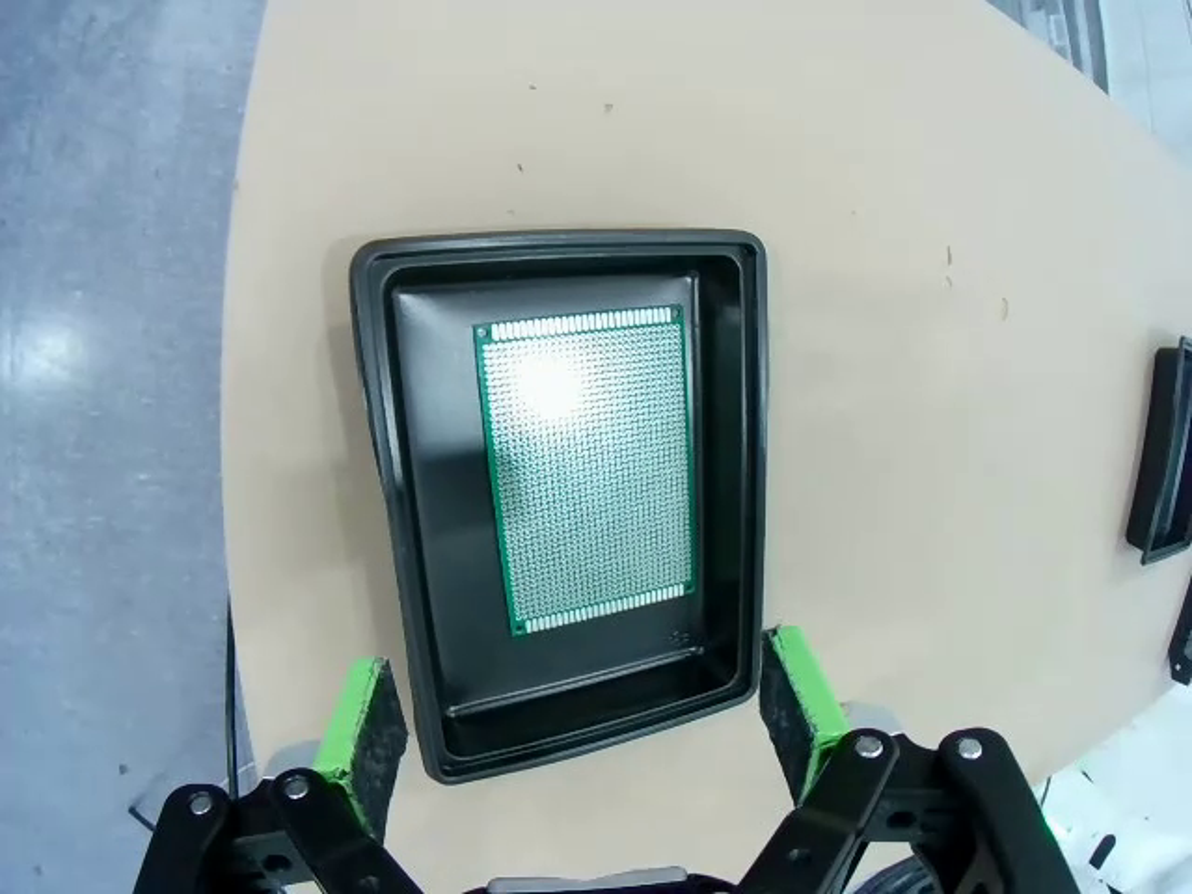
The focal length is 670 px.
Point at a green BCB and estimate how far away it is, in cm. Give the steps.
Location: (587, 468)
Edges: (576, 315), (613, 613)
Span in the image = √((613 − 576)² + (613 − 315)²) = 300 px
Actual span ≈ 11.8 cm
Depth = focal length × actual span ÷ span in the image = 670 × 11.8 ÷ 300 = 26.4 cm
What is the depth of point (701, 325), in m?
0.253
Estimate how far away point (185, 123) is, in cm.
86.9
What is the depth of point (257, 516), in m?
0.210
